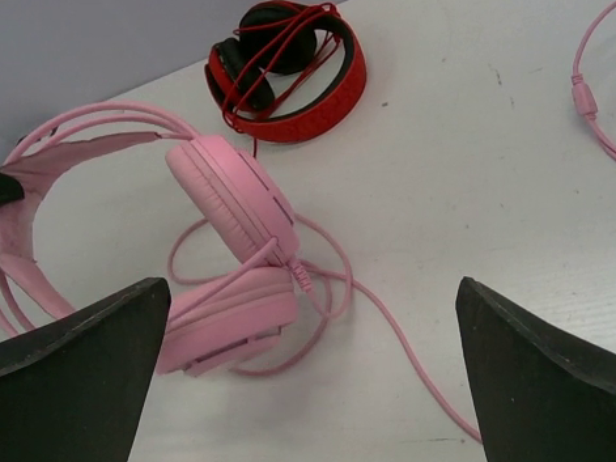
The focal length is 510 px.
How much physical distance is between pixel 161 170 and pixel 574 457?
24.66 inches

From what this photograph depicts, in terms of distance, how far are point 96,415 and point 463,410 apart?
0.268 meters

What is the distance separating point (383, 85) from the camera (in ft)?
1.745

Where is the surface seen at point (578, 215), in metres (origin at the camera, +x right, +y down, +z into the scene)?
(0.192, -0.011, 0.352)

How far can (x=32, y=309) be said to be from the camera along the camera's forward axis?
62.7 cm

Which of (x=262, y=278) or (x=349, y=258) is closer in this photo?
(x=262, y=278)

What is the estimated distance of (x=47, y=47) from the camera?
77.7cm

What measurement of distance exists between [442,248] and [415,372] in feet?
0.326

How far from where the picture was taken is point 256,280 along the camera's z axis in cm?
31.0

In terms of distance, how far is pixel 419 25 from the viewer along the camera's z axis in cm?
55.9

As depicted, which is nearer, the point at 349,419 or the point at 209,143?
the point at 209,143

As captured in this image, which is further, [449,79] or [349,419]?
[449,79]

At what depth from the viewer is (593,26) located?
401 mm

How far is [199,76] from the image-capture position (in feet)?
2.428

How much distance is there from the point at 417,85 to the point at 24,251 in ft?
1.226

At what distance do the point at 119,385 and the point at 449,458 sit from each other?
0.253m

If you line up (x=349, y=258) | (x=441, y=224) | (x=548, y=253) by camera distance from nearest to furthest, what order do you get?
(x=548, y=253)
(x=441, y=224)
(x=349, y=258)

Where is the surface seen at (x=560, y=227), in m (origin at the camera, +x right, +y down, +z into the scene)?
(0.179, -0.003, 0.354)

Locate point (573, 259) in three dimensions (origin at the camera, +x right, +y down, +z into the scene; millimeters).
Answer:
(180, 19, 337)

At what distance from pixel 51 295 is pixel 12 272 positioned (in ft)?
0.089

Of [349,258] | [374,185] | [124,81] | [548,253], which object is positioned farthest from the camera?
[124,81]

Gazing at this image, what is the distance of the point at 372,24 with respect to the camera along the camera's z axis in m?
0.603

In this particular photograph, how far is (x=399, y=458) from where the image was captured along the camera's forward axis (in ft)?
1.064
